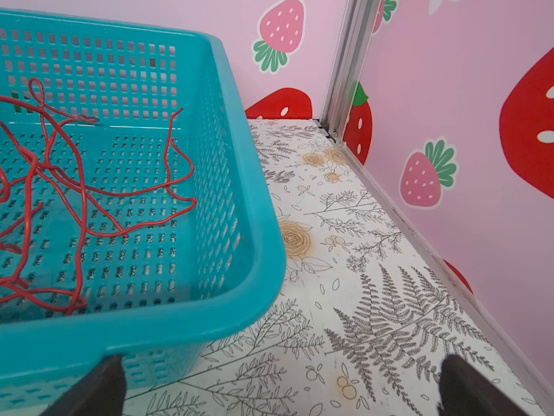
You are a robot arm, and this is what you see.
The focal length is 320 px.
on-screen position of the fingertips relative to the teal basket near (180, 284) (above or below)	below
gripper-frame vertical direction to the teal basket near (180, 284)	down
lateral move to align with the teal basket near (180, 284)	7.0 cm left
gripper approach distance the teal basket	11.5 cm
